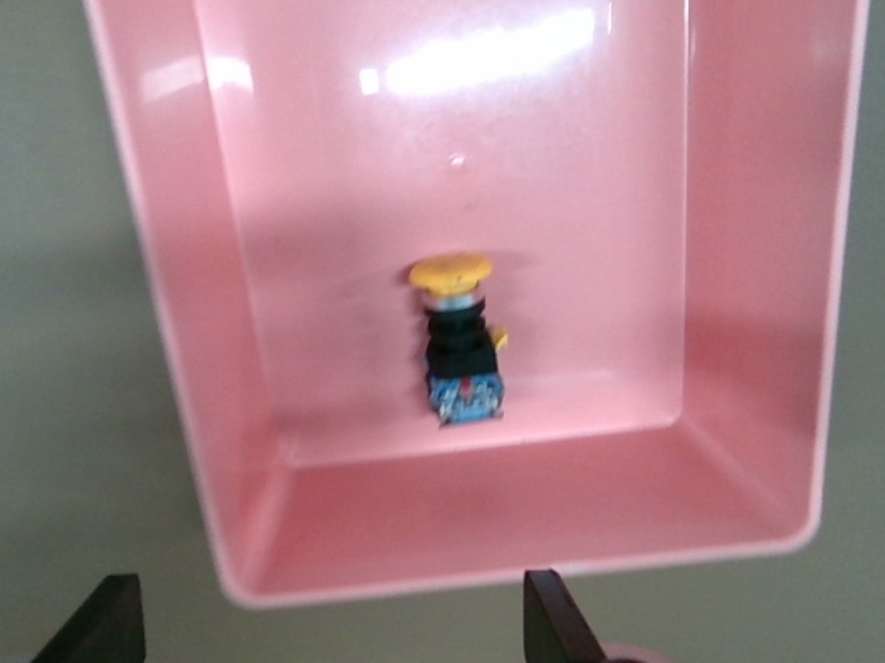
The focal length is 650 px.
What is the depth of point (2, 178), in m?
0.31
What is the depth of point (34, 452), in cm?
35.6
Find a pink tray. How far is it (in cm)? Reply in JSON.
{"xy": [617, 118], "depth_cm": 30.1}
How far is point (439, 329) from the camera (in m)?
0.31
